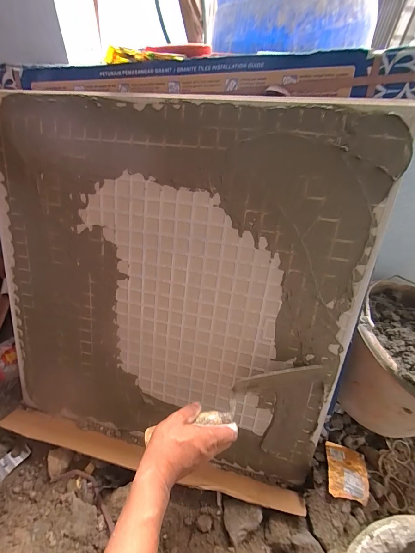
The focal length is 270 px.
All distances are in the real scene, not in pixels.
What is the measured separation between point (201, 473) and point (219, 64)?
64.2cm

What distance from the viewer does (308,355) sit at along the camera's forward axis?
410mm

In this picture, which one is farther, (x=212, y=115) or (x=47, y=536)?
(x=47, y=536)

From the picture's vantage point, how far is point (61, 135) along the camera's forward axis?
0.39 metres

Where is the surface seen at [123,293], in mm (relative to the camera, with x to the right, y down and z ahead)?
(-144, 29, 449)

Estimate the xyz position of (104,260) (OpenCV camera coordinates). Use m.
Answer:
(-0.170, -0.025, 0.438)

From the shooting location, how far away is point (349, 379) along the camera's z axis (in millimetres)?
496

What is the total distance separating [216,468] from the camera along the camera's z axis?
0.49 m

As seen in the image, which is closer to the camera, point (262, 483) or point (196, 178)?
point (196, 178)

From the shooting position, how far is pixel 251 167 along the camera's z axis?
359 millimetres

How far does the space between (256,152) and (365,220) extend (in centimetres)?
16.2

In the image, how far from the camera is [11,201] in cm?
44.0

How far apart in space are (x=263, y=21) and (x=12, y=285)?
0.89 meters

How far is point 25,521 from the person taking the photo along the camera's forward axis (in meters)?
0.42

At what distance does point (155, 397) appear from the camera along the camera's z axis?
0.49 m

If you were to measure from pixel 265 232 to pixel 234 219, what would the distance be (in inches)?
1.83

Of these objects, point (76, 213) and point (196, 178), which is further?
point (76, 213)

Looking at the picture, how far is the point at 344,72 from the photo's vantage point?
335mm

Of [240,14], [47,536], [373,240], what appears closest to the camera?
[373,240]

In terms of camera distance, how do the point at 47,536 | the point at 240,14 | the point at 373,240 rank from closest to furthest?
the point at 373,240 → the point at 47,536 → the point at 240,14

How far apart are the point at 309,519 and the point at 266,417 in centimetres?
17.3

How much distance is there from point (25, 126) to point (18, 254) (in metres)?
0.21

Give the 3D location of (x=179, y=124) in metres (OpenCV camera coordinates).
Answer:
(-0.038, -0.200, 0.363)
